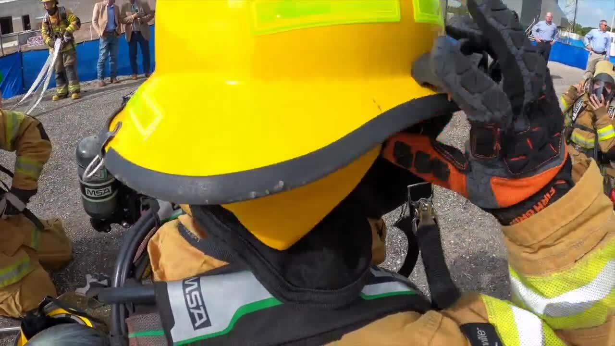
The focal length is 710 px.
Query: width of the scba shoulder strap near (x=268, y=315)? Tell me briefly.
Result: About 8.1 cm, judging by the image.
